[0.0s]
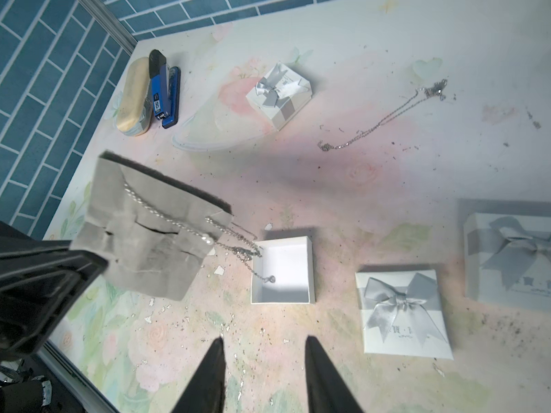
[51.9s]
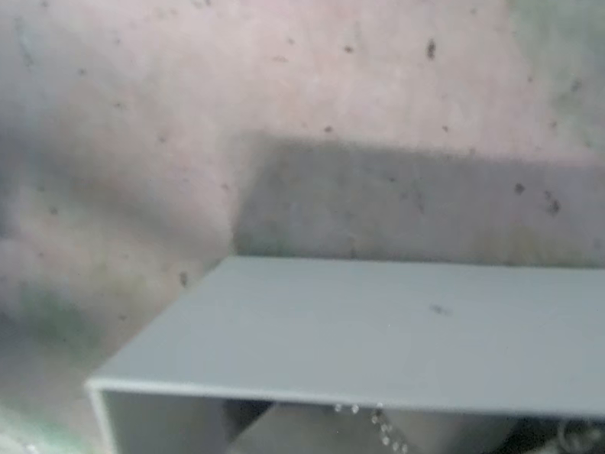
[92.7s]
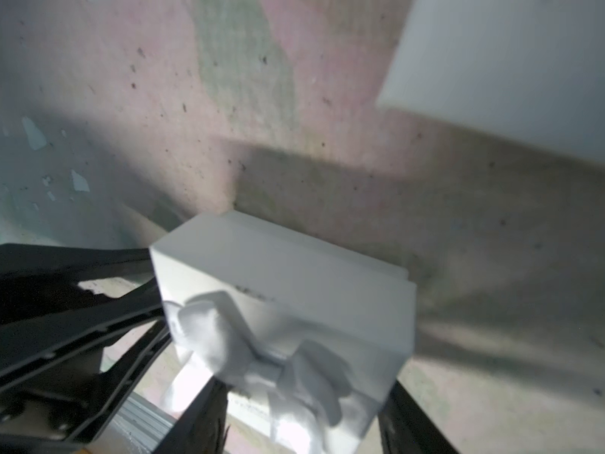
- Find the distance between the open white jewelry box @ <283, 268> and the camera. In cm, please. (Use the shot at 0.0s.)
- ~30.9 centimeters
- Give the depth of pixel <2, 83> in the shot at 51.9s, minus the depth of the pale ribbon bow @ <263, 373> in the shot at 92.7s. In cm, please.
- 3.4 centimeters
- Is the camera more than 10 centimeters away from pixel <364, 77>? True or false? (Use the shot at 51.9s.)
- False
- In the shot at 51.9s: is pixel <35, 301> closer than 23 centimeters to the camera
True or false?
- True
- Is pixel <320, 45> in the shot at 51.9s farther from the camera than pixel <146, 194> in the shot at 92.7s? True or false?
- False
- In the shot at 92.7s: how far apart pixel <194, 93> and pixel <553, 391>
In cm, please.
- ~15.2 centimeters
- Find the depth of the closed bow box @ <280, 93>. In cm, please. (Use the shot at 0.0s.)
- ~36.4 centimeters
